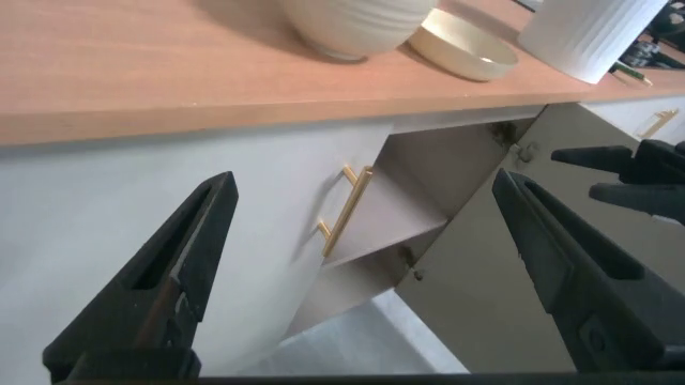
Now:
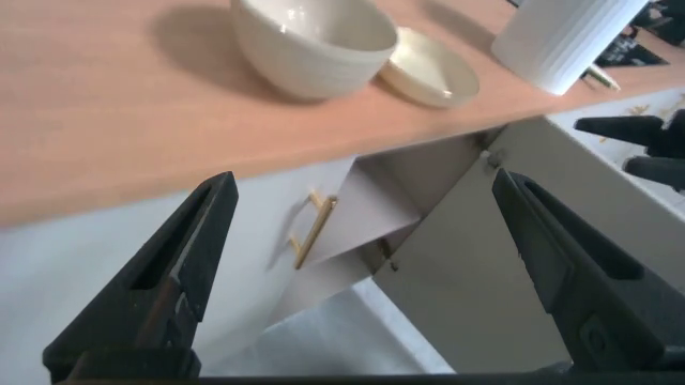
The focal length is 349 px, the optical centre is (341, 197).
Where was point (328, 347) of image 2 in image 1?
[348, 363]
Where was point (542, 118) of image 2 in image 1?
[577, 104]
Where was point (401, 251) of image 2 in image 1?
[425, 259]
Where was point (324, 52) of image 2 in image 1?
out of view
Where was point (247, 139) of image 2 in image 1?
[284, 85]
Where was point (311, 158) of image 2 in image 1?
[351, 111]
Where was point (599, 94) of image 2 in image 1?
[632, 88]
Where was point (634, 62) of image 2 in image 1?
[660, 65]
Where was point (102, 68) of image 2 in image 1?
[134, 15]
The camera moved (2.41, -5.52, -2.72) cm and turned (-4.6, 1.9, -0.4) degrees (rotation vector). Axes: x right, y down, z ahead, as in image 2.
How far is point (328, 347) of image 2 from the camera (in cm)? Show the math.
Match in image 1: (348, 363)
Lens distortion: small
Without the rotation = (348, 363) rotated by (4.6, -1.9, 0.4) degrees = (335, 330)
Parallax in y = 330 - 347 = -17 px
Pixels from centre = 330 - 197 = 133 px
Depth = (focal length * move down - pixels from centre * move ahead) / parallax = (349 * (-5.52) - 133 * (-2.72)) / (-17) = (-1926.48 - (-361.76)) / (-17) = -1564.72 / (-17) = 92.0 cm
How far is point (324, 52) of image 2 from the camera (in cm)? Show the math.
Match in image 1: out of view, so can't triangulate
Estimated depth ~ 24.1 cm
